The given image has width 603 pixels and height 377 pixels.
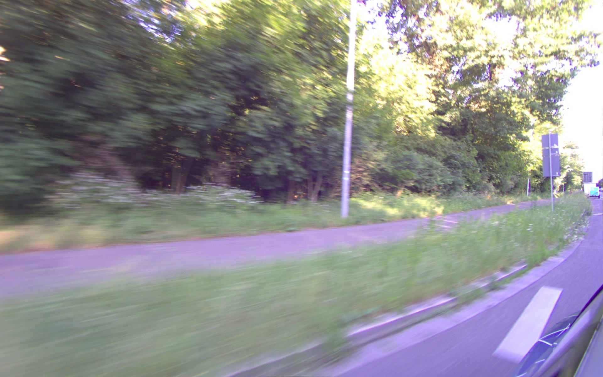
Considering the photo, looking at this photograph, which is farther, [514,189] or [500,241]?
[514,189]

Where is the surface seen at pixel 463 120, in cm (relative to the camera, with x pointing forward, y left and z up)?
(2437, -1300, 484)

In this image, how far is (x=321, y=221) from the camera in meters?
8.95

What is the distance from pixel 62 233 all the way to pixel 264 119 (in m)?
5.21

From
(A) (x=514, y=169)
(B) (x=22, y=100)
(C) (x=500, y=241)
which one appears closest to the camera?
(B) (x=22, y=100)

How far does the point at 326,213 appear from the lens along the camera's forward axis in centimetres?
891

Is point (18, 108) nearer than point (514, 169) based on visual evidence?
Yes

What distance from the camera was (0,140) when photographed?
6798mm

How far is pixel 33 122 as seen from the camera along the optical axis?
21.9 ft

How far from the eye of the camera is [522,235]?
739 cm

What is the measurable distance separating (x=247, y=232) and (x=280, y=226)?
0.98 metres

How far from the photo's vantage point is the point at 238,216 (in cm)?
817

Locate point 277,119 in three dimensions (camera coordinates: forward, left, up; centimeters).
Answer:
(867, 56, 174)

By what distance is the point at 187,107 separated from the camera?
23.2 ft

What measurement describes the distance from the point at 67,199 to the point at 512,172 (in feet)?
106

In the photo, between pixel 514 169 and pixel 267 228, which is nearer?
pixel 267 228

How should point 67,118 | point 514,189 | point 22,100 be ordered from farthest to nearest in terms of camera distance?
point 514,189 > point 67,118 > point 22,100

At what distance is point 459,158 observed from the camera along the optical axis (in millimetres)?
19423

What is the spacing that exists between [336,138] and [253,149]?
3043 millimetres

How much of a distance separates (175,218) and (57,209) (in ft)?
7.98

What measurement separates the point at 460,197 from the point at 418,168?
5821mm

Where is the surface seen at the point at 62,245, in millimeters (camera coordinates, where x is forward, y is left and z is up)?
(5493, 4140, -1026)

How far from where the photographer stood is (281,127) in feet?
29.4
